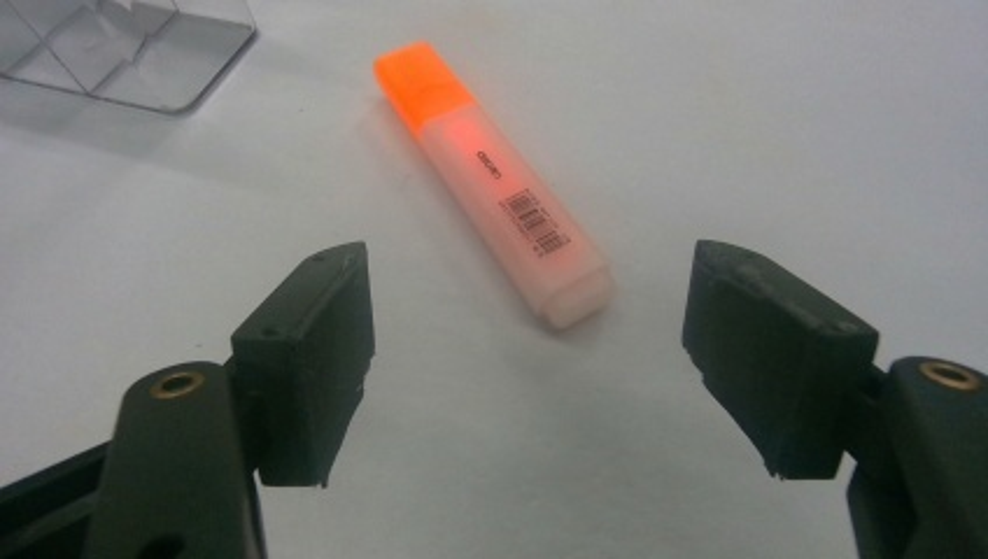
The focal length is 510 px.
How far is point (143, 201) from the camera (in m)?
0.171
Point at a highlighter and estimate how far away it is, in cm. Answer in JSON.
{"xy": [551, 259], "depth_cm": 13.9}
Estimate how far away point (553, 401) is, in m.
0.134
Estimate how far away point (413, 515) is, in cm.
12.0
